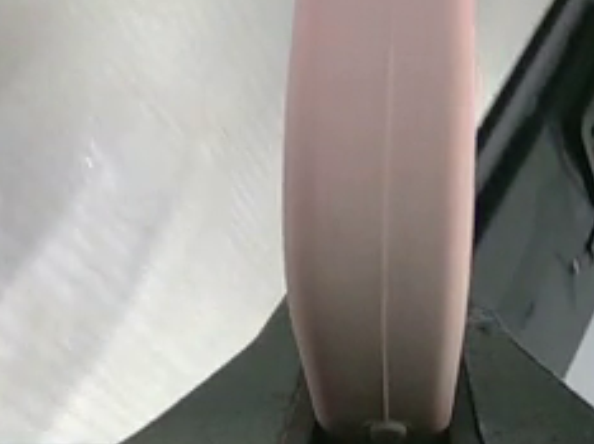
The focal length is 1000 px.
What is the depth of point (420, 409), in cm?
8.2
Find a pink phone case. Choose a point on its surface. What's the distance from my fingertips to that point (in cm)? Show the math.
Where the fingertips would meet: pixel (388, 277), depth: about 14.9 cm
Pink phone case: pixel (379, 84), depth: about 7.0 cm
Ahead = object depth - fingertip depth = 7.0 - 14.9 = -7.9 cm
Right of the fingertips: about 0.0 cm
Down from the fingertips: about -2.3 cm
Total distance = sqrt(ahead^2 + right^2 + down^2) = sqrt((-7.9)^2 + 0.0^2 + (-2.3)^2) = 8.2 cm
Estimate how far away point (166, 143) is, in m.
0.246
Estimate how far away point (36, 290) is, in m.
0.222
